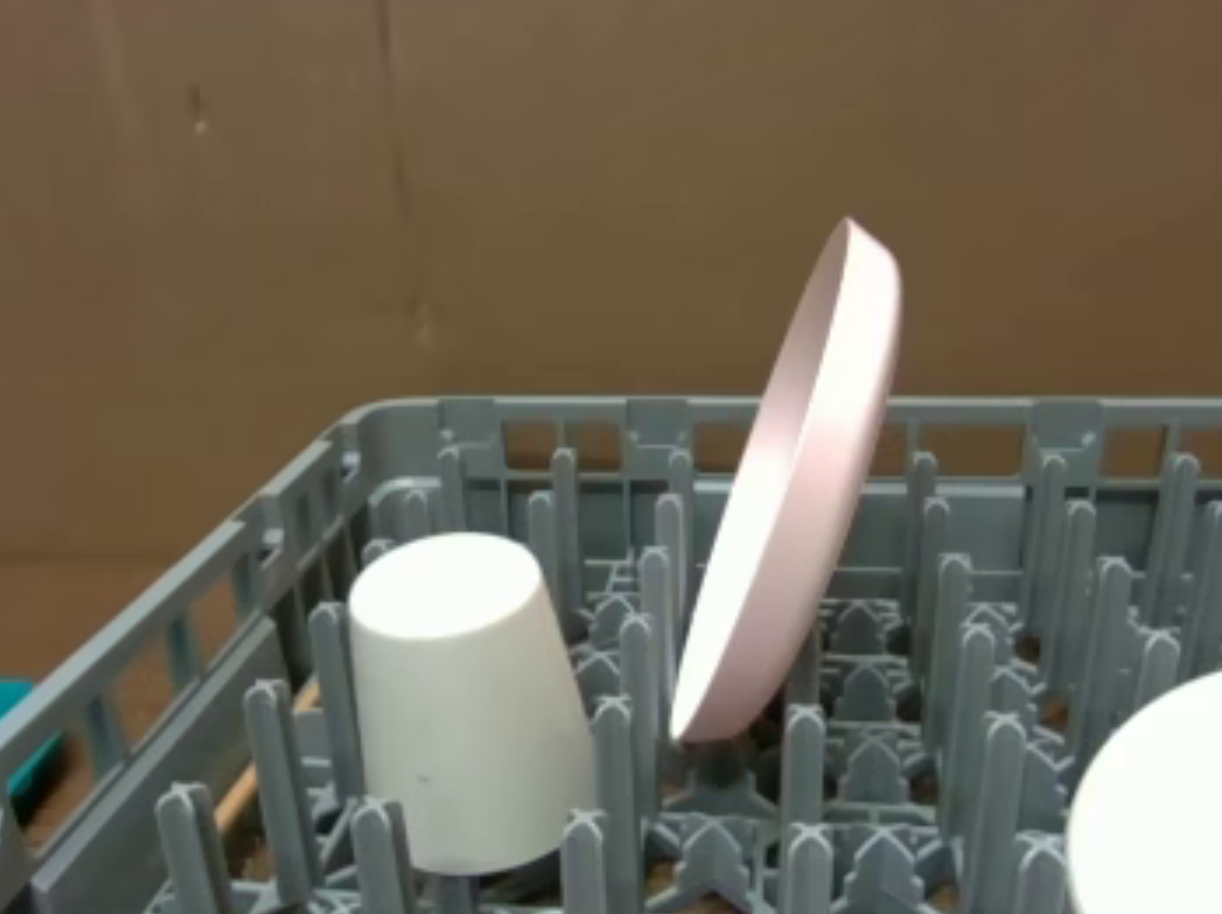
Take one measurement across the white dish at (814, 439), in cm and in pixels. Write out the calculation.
Real size: about 15.1 cm
Edges: (714, 735), (878, 244)
Size in the image = sqrt((878 - 714)^2 + (735 - 244)^2) = 518 px
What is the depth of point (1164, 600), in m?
0.502
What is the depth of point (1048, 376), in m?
0.572
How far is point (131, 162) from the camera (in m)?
0.571
